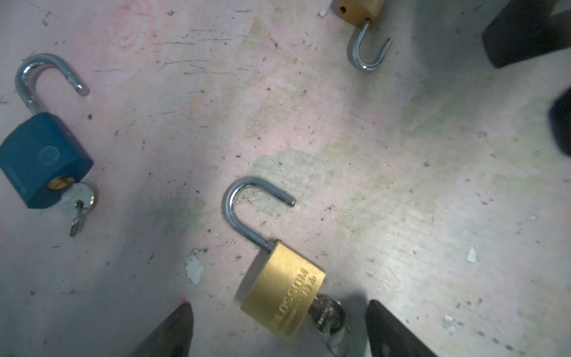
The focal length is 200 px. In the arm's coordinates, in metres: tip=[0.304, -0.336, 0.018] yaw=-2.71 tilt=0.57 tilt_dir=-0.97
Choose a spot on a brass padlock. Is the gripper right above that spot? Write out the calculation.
Brass padlock: at (282, 290)
Spot straight below the gripper: (275, 311)
Offset right in the image ≈ 0.003 m
Offset up in the image ≈ 0.010 m
Image right, in the arm's axes = (cos(yaw), sin(yaw)) = (cos(-2.71), sin(-2.71)) = (-0.908, -0.418)
Image up, in the arm's axes = (-sin(yaw), cos(yaw)) = (0.418, -0.908)
Move = offset right × image right + offset up × image up = 0.003 × (-0.908, -0.418) + 0.010 × (0.418, -0.908) = (0.001, -0.010) m
New position = tip + move = (0.304, -0.336) + (0.001, -0.010) = (0.305, -0.346) m
Distance to move = √(0.001² + (-0.010)²) = 0.010 m
Lined up (within 0.02 m)? 0.010 < 0.02, so yes
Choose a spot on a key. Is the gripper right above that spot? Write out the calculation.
Key: at (327, 315)
Spot straight below the gripper: (275, 311)
Offset right in the image ≈ 0.024 m
Offset up in the image ≈ -0.003 m
Image right, in the arm's axes = (cos(yaw), sin(yaw)) = (cos(-2.71), sin(-2.71)) = (-0.908, -0.418)
Image up, in the arm's axes = (-sin(yaw), cos(yaw)) = (0.418, -0.908)
Move = offset right × image right + offset up × image up = 0.024 × (-0.908, -0.418) + (-0.003) × (0.418, -0.908) = (-0.023, -0.007) m
New position = tip + move = (0.304, -0.336) + (-0.023, -0.007) = (0.281, -0.343) m
Distance to move = √((-0.023)² + (-0.007)²) = 0.024 m
Lined up (within 0.02 m)? 0.024 ≥ 0.02, so no
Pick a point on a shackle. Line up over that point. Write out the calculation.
Shackle: at (230, 206)
Spot straight below the gripper: (275, 311)
Offset right in the image ≈ -0.026 m
Offset up in the image ≈ 0.047 m
Image right, in the arm's axes = (cos(yaw), sin(yaw)) = (cos(-2.71), sin(-2.71)) = (-0.908, -0.418)
Image up, in the arm's axes = (-sin(yaw), cos(yaw)) = (0.418, -0.908)
Move = offset right × image right + offset up × image up = -0.026 × (-0.908, -0.418) + 0.047 × (0.418, -0.908) = (0.043, -0.032) m
New position = tip + move = (0.304, -0.336) + (0.043, -0.032) = (0.347, -0.368) m
Distance to move = √(0.043² + (-0.032)²) = 0.054 m
Lined up before moving (within 0.02 m)? 0.054 ≥ 0.02, so no
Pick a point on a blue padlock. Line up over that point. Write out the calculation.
Blue padlock: at (43, 161)
Spot straight below the gripper: (275, 311)
Offset right in the image ≈ -0.122 m
Offset up in the image ≈ 0.070 m
Image right, in the arm's axes = (cos(yaw), sin(yaw)) = (cos(-2.71), sin(-2.71)) = (-0.908, -0.418)
Image up, in the arm's axes = (-sin(yaw), cos(yaw)) = (0.418, -0.908)
Move = offset right × image right + offset up × image up = -0.122 × (-0.908, -0.418) + 0.070 × (0.418, -0.908) = (0.140, -0.013) m
New position = tip + move = (0.304, -0.336) + (0.140, -0.013) = (0.444, -0.349) m
Distance to move = √(0.140² + (-0.013)²) = 0.141 m
Lined up before moving (within 0.02 m)? 0.141 ≥ 0.02, so no
